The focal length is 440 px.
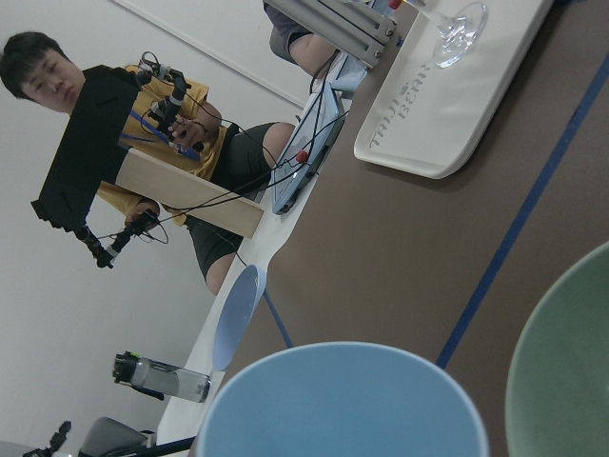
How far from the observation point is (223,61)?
2332 mm

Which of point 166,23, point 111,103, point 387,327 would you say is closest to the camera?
point 387,327

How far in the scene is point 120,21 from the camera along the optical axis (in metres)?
2.17

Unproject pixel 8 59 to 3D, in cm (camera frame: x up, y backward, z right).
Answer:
(56.0, -143.4, -96.9)

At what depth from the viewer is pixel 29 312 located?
231.8 centimetres

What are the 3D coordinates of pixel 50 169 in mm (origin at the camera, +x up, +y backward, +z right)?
(151, -1091, -627)

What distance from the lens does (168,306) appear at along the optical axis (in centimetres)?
253.3

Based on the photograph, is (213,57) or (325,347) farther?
(213,57)

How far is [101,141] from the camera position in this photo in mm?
1109

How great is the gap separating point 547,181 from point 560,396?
0.15 metres

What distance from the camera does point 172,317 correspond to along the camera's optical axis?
8.372 feet

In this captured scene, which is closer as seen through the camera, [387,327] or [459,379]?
[459,379]

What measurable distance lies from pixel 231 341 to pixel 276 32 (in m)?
1.19

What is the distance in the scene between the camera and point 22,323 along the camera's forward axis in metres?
2.32

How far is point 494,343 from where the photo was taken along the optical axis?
10.75 inches

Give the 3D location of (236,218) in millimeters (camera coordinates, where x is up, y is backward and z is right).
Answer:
(35, -1248, -193)

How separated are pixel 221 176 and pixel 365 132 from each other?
1108 millimetres

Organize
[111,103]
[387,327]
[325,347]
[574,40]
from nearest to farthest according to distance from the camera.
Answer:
[325,347] → [574,40] → [387,327] → [111,103]

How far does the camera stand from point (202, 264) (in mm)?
1494

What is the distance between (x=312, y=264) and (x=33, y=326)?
7.667ft

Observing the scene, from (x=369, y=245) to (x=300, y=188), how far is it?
1.922 ft

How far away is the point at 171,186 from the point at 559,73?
1029 mm

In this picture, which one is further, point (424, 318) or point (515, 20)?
point (515, 20)
